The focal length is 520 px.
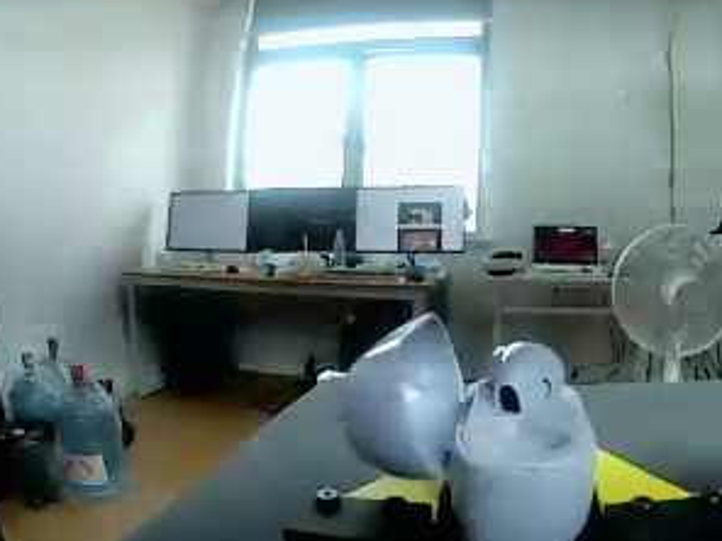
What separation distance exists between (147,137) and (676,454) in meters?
3.002

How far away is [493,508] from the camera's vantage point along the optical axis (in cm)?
8.7

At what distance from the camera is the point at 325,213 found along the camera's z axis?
2676 millimetres

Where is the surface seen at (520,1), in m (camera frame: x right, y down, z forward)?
(0.850, -1.596, 2.619)

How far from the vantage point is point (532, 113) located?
2650 mm

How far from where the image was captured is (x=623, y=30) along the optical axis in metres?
2.435

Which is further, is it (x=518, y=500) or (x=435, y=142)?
(x=435, y=142)

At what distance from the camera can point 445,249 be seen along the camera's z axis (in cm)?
252.4

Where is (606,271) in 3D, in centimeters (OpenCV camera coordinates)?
(113.3, 0.9, 219.5)

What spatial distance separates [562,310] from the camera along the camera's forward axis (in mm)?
2284

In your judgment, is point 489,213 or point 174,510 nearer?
point 174,510

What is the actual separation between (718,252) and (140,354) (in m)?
2.838

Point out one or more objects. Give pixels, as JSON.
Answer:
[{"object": "open white earbud case", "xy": [525, 466]}]

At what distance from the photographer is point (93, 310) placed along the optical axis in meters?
2.444

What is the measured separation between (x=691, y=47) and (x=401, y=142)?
71.29 inches

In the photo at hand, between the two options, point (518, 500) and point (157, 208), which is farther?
point (157, 208)

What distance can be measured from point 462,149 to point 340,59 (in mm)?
991

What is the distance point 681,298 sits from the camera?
100.7 centimetres
